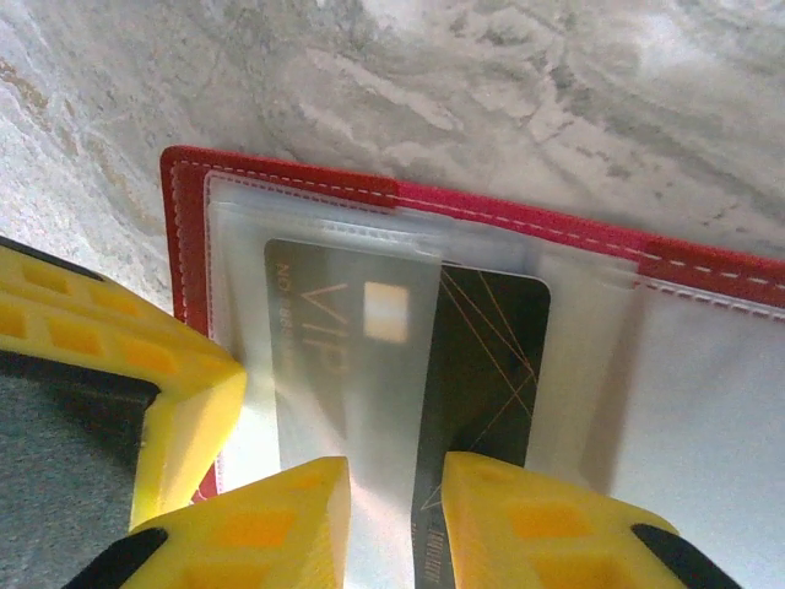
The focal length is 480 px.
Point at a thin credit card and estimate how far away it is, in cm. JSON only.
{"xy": [492, 313], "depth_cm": 8.0}
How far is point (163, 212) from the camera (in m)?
0.125
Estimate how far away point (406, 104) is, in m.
0.084
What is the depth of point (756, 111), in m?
0.062
